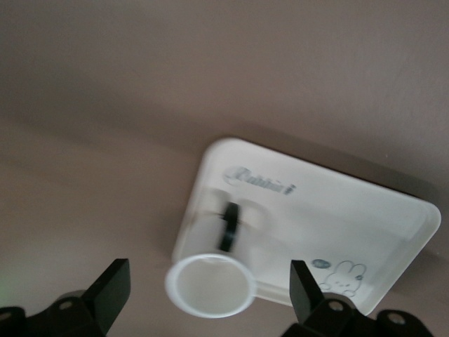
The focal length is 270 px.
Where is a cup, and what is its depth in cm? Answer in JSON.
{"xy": [209, 284], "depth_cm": 34.0}
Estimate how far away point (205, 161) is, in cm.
32.7
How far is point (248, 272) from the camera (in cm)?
28.8
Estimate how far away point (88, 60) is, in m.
0.29
